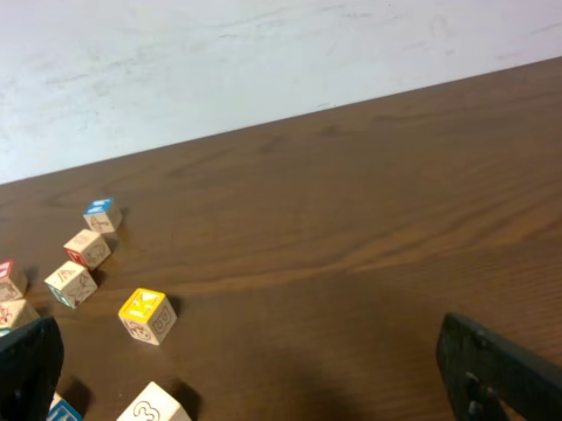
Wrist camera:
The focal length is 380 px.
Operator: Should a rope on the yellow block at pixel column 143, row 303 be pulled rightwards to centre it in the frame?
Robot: Yes
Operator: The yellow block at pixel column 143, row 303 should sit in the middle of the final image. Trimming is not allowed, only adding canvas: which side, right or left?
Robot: Left
